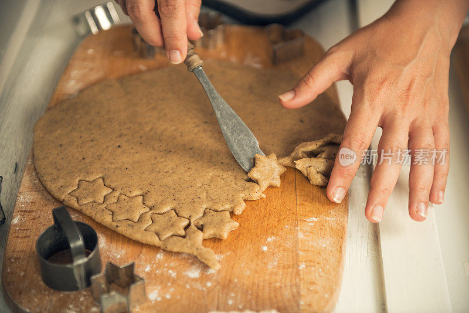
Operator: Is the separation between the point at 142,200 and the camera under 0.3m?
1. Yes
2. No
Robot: 2
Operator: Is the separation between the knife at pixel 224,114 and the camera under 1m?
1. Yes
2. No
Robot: 1
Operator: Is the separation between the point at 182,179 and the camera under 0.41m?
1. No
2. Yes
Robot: 1
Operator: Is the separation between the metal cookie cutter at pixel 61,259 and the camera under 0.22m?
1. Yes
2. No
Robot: 2
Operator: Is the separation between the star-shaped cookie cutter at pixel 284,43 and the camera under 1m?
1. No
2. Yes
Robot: 2
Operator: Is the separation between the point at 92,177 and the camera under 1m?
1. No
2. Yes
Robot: 2
